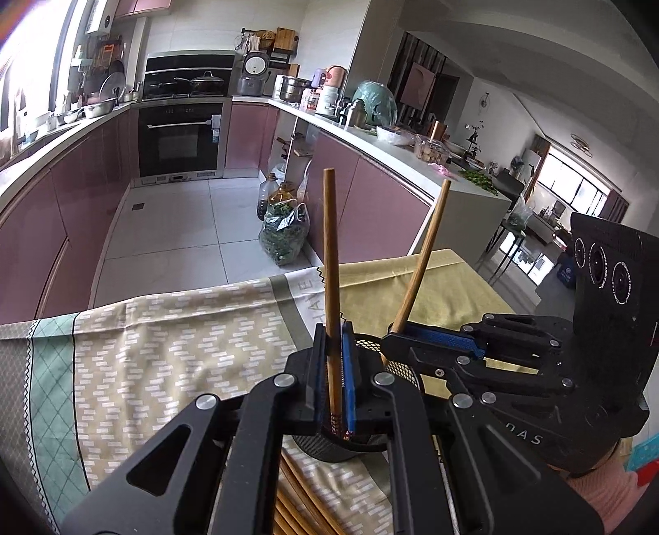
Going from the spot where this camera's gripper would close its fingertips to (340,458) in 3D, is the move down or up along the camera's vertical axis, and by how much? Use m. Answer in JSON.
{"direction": "down", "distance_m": 0.133}

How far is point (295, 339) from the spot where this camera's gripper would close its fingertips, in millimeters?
161

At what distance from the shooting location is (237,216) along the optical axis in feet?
5.72

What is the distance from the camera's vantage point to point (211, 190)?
1.95m

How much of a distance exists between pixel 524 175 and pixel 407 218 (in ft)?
23.27

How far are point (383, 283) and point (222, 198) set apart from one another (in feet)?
6.14

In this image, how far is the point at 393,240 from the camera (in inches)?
34.30

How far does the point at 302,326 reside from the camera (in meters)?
0.29

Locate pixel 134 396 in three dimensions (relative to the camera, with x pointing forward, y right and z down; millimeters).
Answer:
(163, -192, 126)

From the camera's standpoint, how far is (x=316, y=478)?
164 millimetres

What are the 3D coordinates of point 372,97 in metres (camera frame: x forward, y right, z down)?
(1.340, 0.256, -1.073)

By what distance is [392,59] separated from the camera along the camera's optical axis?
2455 mm

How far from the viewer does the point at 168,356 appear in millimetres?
211

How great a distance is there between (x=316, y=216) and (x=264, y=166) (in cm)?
113.7

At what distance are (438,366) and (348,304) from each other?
0.23m

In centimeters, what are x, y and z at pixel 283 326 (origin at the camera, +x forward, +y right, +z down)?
(28.6, -5.7, 7.0)

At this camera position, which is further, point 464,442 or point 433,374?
point 433,374

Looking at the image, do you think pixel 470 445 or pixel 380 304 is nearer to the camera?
pixel 470 445

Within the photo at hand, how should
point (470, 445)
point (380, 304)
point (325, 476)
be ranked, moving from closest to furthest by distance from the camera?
1. point (470, 445)
2. point (325, 476)
3. point (380, 304)

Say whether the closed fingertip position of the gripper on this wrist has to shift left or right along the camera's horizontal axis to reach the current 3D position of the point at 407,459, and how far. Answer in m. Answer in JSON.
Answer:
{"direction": "right", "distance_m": 0.018}

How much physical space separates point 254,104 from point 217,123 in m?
0.36

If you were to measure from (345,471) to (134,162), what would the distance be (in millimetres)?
2456

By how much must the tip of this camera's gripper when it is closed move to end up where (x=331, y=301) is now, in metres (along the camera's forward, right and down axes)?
(-0.013, 0.000, -0.018)

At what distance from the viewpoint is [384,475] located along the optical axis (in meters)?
0.17

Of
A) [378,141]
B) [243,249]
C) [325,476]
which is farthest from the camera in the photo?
[243,249]

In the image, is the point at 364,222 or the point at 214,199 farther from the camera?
the point at 214,199

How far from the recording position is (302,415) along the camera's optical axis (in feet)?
0.23
